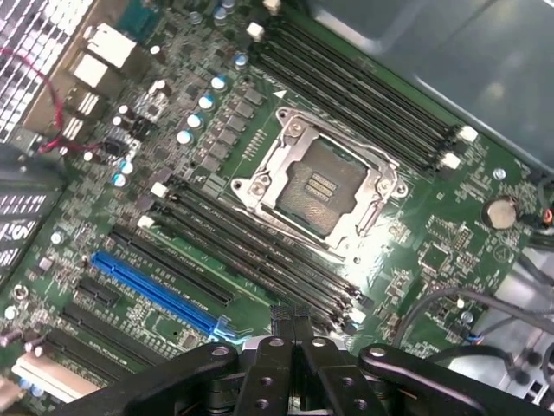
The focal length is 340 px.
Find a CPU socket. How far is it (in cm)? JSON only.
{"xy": [320, 188], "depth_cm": 22.7}
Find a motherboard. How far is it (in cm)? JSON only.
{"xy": [254, 168], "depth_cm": 22.7}
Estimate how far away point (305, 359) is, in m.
0.100
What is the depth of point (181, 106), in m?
0.224
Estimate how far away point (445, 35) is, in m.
0.173
